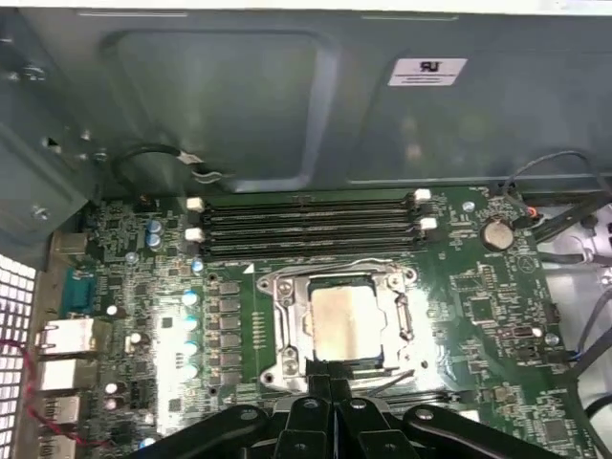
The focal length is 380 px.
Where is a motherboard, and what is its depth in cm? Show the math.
Position in the image: (205, 301)
Edge pixels: (49, 323), (558, 321)
Apparent size = √((558 − 49)² + (323 − 321)²) = 509 px
Real size ≈ 30.4 cm
Distance = focal length × real size / apparent size = 380 × 30.4 / 509 = 22.7 cm
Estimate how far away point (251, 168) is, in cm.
23.9
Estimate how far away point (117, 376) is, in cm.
21.6
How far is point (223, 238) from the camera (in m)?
0.245
